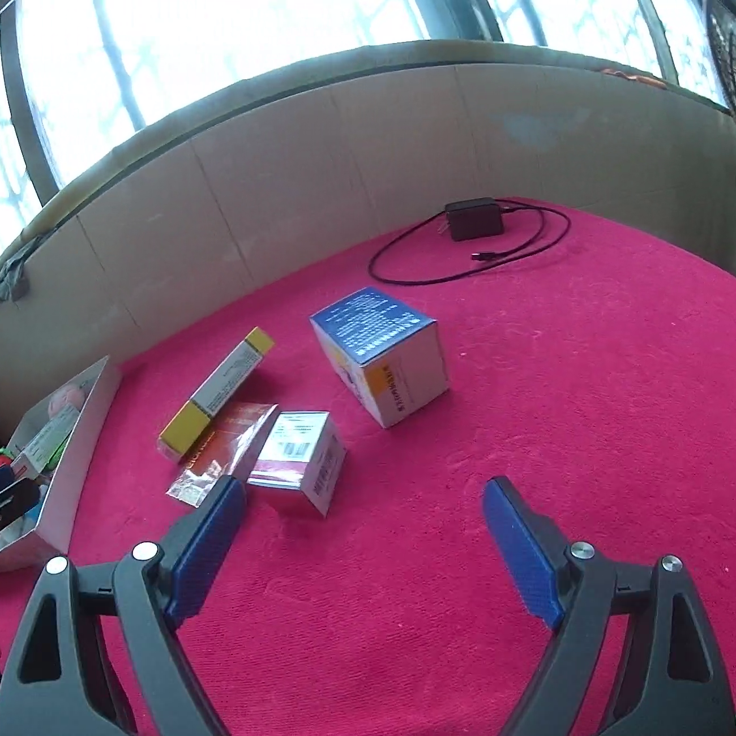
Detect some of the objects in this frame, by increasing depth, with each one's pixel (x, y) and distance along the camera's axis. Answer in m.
1. blue and white box: [389, 353]; 0.186 m
2. yellow and white box: [183, 431]; 0.208 m
3. red plastic packet: [233, 441]; 0.213 m
4. black power adapter: [471, 219]; 0.371 m

